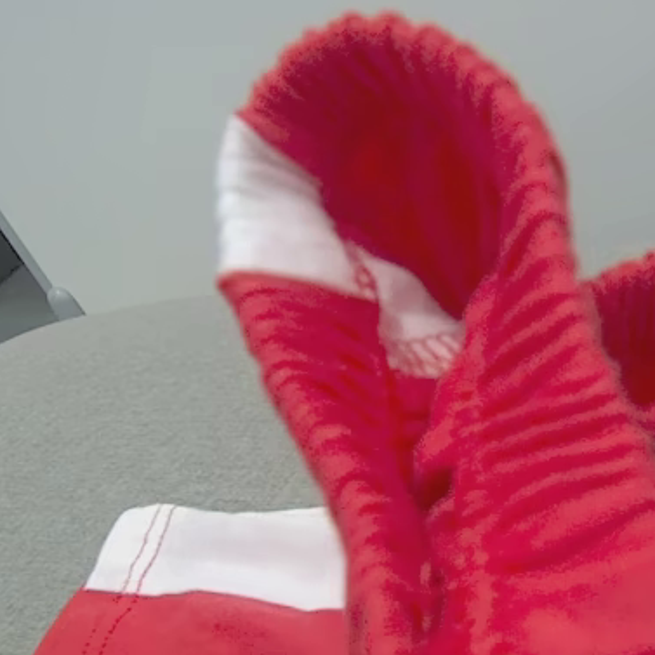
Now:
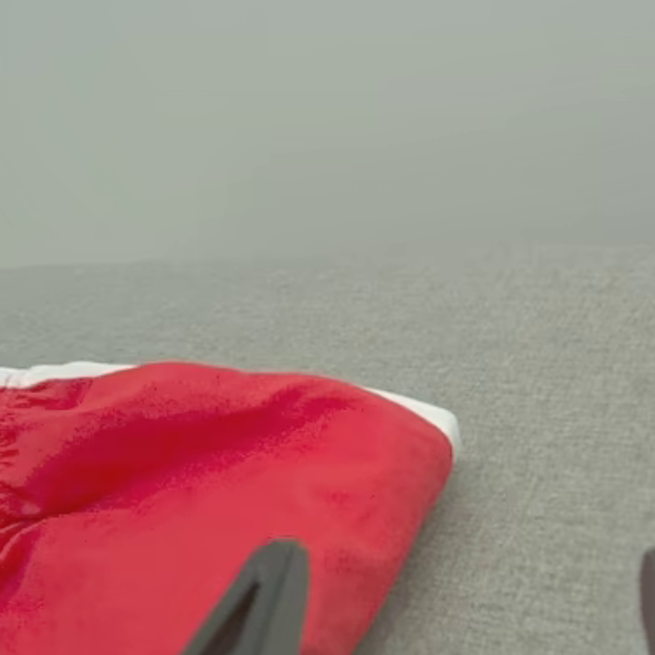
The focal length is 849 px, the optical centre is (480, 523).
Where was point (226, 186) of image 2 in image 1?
hidden
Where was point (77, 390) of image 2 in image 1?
moved
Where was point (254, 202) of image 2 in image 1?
hidden
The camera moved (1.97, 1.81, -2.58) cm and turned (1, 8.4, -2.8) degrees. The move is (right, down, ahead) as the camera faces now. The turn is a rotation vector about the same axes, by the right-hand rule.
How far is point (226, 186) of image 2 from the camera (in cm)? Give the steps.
Match in image 1: hidden, so can't triangulate
Depth by eye: about 74.2 cm
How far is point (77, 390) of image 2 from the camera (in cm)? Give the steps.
Match in image 1: it moved, so can't triangulate
Depth by eye: about 20.6 cm
